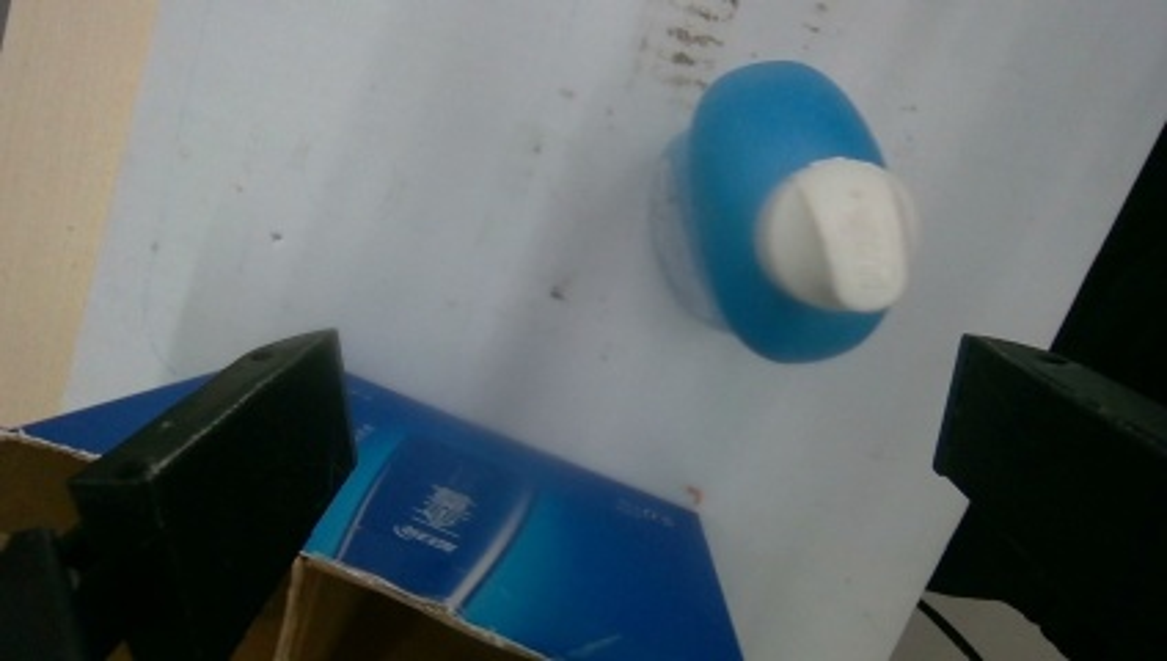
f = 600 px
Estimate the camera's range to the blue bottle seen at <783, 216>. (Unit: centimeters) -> Close to 13.0 cm.
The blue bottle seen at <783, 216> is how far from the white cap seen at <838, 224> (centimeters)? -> Somewhere around 1.2 cm.
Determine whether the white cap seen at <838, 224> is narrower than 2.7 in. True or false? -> True
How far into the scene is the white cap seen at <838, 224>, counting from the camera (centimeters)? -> Estimated at 12.2 cm.
